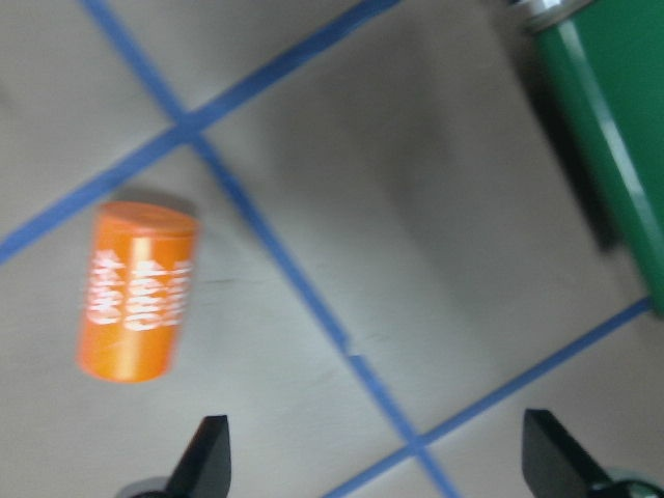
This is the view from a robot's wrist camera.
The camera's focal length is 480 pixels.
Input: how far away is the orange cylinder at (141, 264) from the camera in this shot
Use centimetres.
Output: approximately 22.7 centimetres
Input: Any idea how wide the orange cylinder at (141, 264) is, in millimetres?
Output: approximately 46 millimetres
